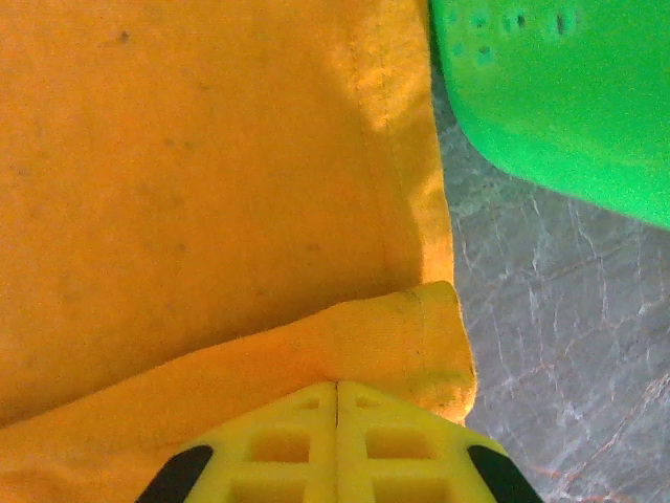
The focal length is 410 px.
Input: how about the spot at pixel 46,262, is it farther than 19 cm from the camera
Reply YES or NO.
Output: NO
Input: Estimate, in the real 3D scene, the distance from the spot at pixel 46,262 to the spot at pixel 175,85. Answer in a sentence.
Output: Measured in 3D, the distance from the spot at pixel 46,262 to the spot at pixel 175,85 is 5.0 cm.
Input: What's the camera's distance to the spot at pixel 532,480? Answer in a sentence.
Output: The camera depth at the spot at pixel 532,480 is 16.1 cm.
